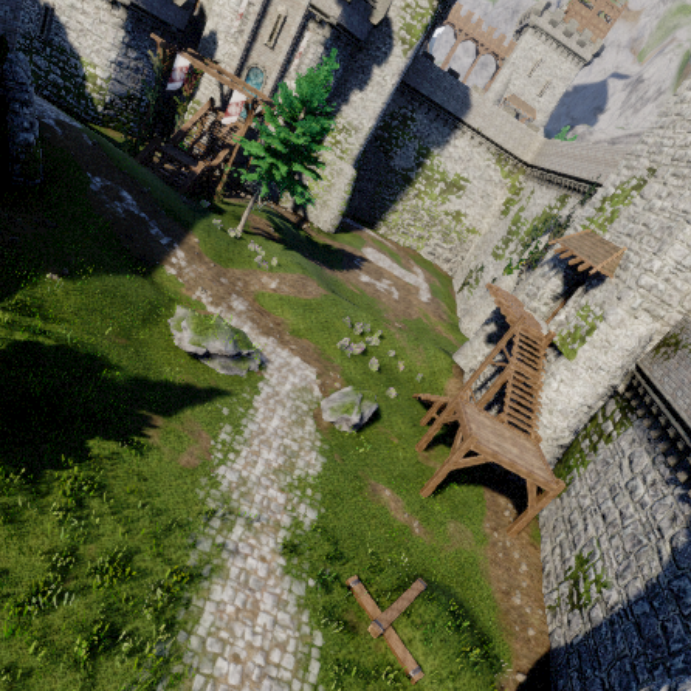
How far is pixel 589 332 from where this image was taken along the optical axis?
855 inches

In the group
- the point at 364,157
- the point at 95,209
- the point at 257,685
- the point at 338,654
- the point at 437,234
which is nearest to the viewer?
the point at 257,685

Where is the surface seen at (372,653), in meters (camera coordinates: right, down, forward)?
(0.68, 7.86, 12.22)

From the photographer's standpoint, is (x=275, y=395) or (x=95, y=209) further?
(x=95, y=209)

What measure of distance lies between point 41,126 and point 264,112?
13.0 m

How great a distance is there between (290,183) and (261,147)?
2.65m

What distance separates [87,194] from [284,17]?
24039 mm

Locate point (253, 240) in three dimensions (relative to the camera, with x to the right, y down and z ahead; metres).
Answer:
(-5.72, -6.35, 30.77)

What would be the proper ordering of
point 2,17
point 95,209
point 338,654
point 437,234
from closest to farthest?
point 338,654, point 2,17, point 95,209, point 437,234

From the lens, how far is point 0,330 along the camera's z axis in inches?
532

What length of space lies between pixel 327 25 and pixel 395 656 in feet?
131

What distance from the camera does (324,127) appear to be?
29834 millimetres

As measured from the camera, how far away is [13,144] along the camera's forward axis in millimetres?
18484

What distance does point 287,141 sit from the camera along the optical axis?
30.0 m

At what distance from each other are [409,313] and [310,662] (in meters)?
29.7

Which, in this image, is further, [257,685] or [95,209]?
[95,209]

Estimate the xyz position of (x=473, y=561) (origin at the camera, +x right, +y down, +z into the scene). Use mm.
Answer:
(4530, 7735, 17373)

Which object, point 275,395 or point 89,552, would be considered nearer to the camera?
point 89,552

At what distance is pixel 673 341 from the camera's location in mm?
20056

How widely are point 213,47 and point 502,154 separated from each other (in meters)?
28.7

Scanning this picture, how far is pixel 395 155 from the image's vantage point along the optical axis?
51.7 meters

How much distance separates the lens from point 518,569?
17.9 metres

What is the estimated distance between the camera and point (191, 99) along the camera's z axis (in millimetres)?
40461
